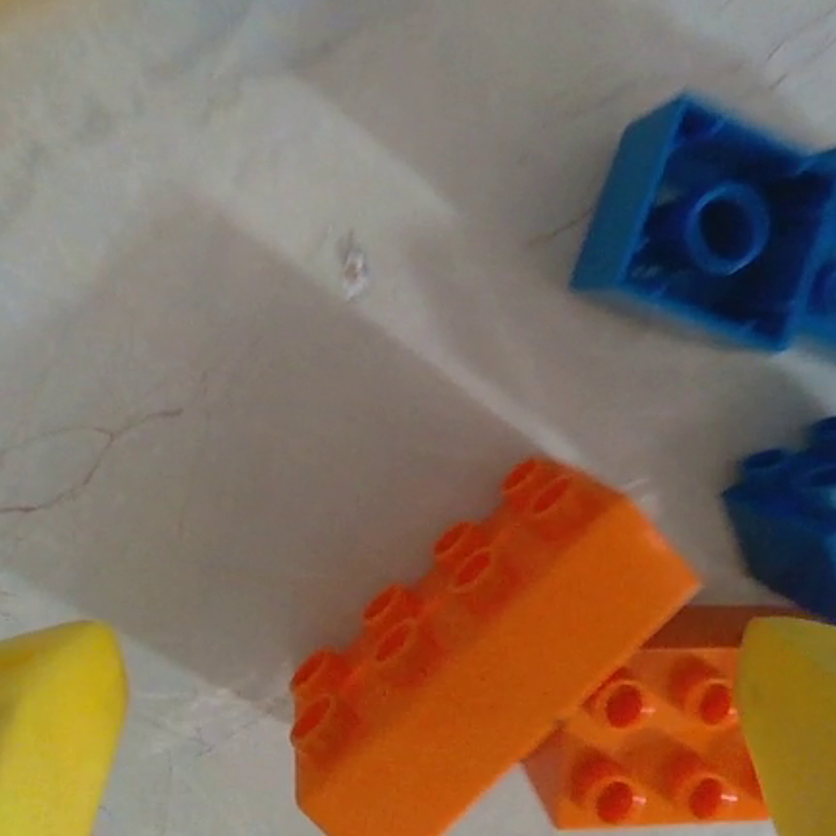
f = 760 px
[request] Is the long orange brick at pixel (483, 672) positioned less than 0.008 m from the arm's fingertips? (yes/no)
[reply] no
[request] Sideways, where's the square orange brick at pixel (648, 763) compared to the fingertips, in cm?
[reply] The lateral shift required before the jaws line up with the square orange brick at pixel (648, 763) is 3.7 cm to the right.
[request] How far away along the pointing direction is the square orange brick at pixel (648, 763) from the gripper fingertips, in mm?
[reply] In the pointing direction, the distance still to close between the jaws and the square orange brick at pixel (648, 763) is 17 mm.
